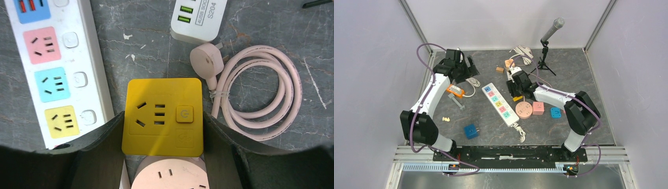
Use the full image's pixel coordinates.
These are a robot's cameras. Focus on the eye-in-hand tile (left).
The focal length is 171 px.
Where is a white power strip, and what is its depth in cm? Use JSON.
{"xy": [55, 70], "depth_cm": 17.9}
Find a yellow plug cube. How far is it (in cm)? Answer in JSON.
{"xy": [157, 135], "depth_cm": 12.1}
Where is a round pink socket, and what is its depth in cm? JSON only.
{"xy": [169, 177], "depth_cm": 19.2}
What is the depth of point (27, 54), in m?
0.178
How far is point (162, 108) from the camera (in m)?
0.125
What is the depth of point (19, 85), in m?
0.214
